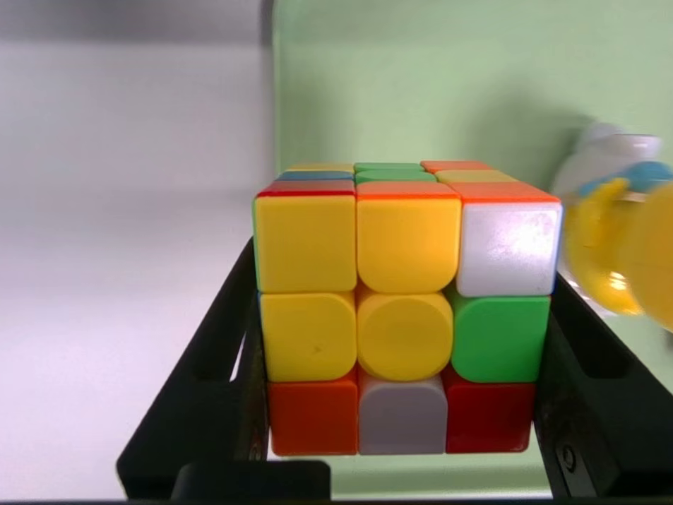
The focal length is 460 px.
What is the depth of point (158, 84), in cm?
21.6
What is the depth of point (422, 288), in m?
0.098
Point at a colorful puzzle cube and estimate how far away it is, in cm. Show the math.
Location: (405, 324)
Edge pixels: (356, 336), (453, 336)
Size in pixels = 453 − 356 = 97 px
Physical size ≈ 2.1 cm
Depth = focal length × physical size / size in pixels = 460 × 2.1 / 97 = 10.0 cm
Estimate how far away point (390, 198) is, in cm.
9.2
